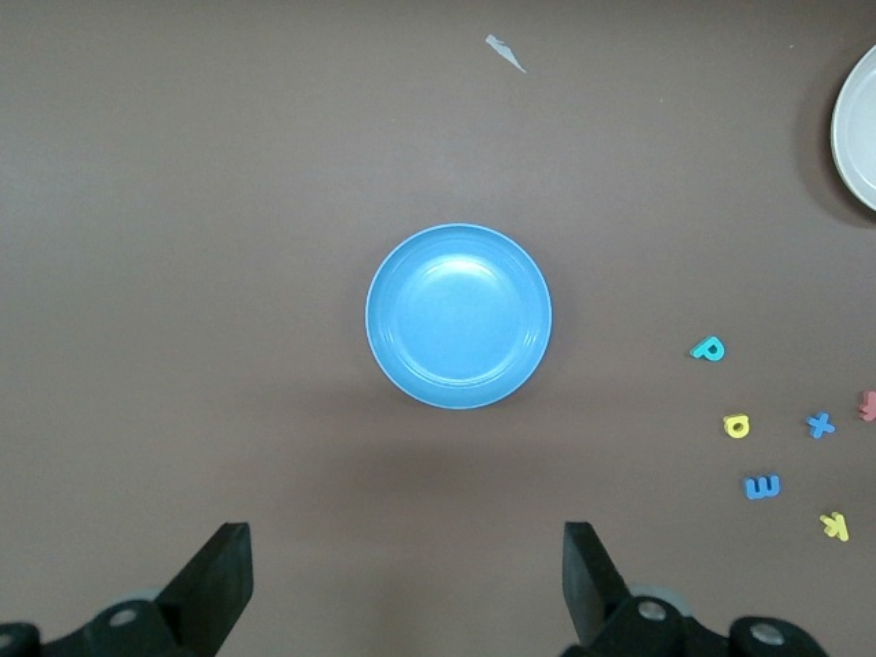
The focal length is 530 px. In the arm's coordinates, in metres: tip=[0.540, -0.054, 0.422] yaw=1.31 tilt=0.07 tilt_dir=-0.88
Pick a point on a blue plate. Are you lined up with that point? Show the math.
Blue plate: at (457, 308)
Spot straight below the gripper: (449, 334)
Error right in the picture ≈ 0.009 m
Error up in the picture ≈ 0.028 m
Picture right, in the arm's axes = (cos(yaw), sin(yaw)) = (cos(1.31), sin(1.31)) = (0.258, 0.966)
Picture up, in the arm's axes = (-sin(yaw), cos(yaw)) = (-0.966, 0.258)
Move = error right × picture right + error up × picture up = 0.009 × (0.258, 0.966) + 0.028 × (-0.966, 0.258) = (-0.025, 0.016) m
Goal = tip + move = (0.540, -0.054) + (-0.025, 0.016) = (0.515, -0.038) m
Distance to move = √((-0.025)² + 0.016²) = 0.030 m
Lined up (within 0.02 m)? 0.030 ≥ 0.02, so no
